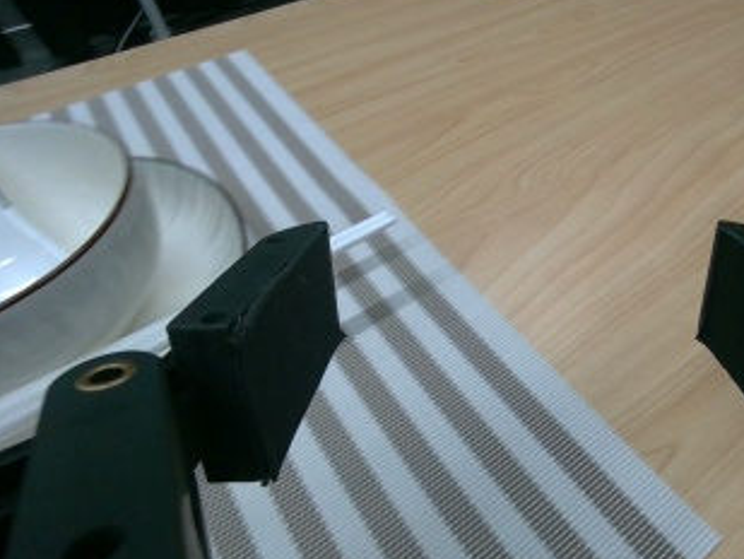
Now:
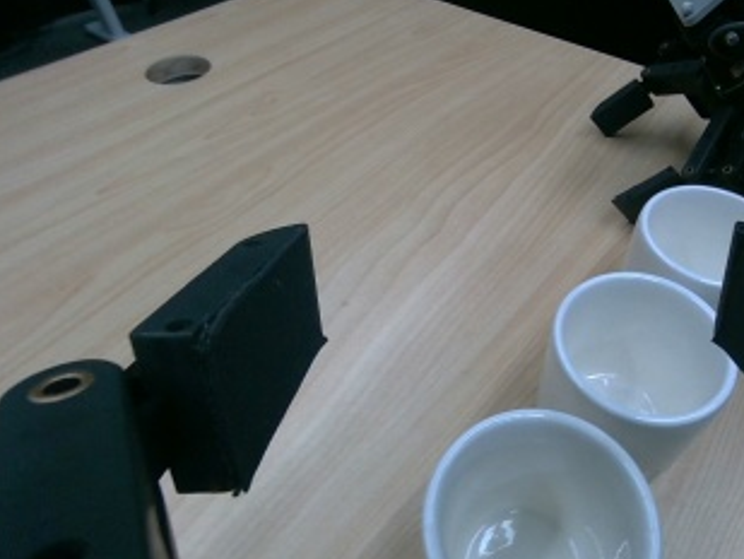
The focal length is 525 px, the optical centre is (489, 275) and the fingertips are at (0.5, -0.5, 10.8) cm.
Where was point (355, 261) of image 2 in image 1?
[681, 140]
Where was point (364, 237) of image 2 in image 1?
[687, 124]
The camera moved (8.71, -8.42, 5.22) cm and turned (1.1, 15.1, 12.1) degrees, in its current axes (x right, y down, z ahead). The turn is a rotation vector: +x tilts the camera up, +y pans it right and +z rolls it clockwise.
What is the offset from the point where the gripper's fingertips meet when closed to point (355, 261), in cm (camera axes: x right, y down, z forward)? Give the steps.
Match in image 1: (681, 140)
Lens distortion: small
With the camera's turn undone = (681, 140) rotated by (-1.1, -15.1, -12.1) degrees = (506, 136)
Disparity in x = 506 - 355 = 151 px
Pixels from centre = 506 - 489 = 17 px
Depth = (focal length × move right - pixels from centre × move ahead) / disparity = (525 × 8.71 - 17 × 5.22) / 151 = (4572.75 - 88.74) / 151 = 4484.01 / 151 = 29.7 cm
Right of the camera = (x - centre x) × depth / focal length = (355 - 489) × 29.7 / 525 = -7.6 cm
Down from the camera = (y - centre y) × depth / focal length = (261 - 275) × 29.7 / 525 = -0.8 cm
From the fingertips = (right, down, depth) - fingertips = (-7.6, -0.8, 29.7) - (0.5, -0.5, 10.8) = (-8.1, -0.3, 18.9) cm
Would closing now pinch that exact spot? no
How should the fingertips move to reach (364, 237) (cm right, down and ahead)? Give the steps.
Match in image 1: (687, 124)
Lens distortion: small
With the camera's turn undone = (687, 124) rotated by (-1.1, -15.1, -12.1) degrees = (508, 121)
Disparity in x = 508 - 364 = 144 px
Pixels from centre = 508 - 489 = 19 px
Depth = (focal length × move right - pixels from centre × move ahead) / disparity = (525 × 8.71 - 19 × 5.22) / 144 = (4572.75 - 99.18) / 144 = 4473.57 / 144 = 31.1 cm
Right of the camera = (x - centre x) × depth / focal length = (364 - 489) × 31.1 / 525 = -7.4 cm
Down from the camera = (y - centre y) × depth / focal length = (237 - 275) × 31.1 / 525 = -2.3 cm
From the fingertips = (right, down, depth) - fingertips = (-7.4, -2.3, 31.1) - (0.5, -0.5, 10.8) = (-7.9, -1.8, 20.3) cm
Would closing now pinch that exact spot? no
